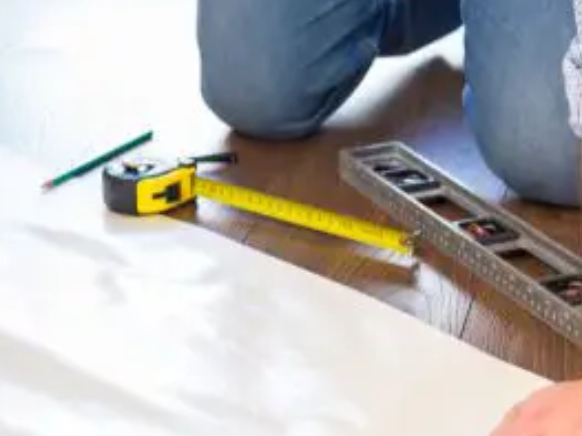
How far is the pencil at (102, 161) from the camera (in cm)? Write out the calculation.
Edge pixels: (42, 189), (154, 132)
Actual size across the view ≈ 11.8 cm
Apparent size = √((154 - 42)² + (189 - 132)²) = 126 px
Focal length ≈ 1610 px
Depth = focal length × actual size / apparent size = 1610 × 11.8 / 126 = 150.8 cm
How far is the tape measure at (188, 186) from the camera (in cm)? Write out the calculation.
Edge pixels: (101, 188), (405, 233)
Actual size across the view ≈ 27.5 cm
Apparent size = √((405 - 101)² + (233 - 188)²) = 307 px
Depth = focal length × actual size / apparent size = 1610 × 27.5 / 307 = 144.2 cm
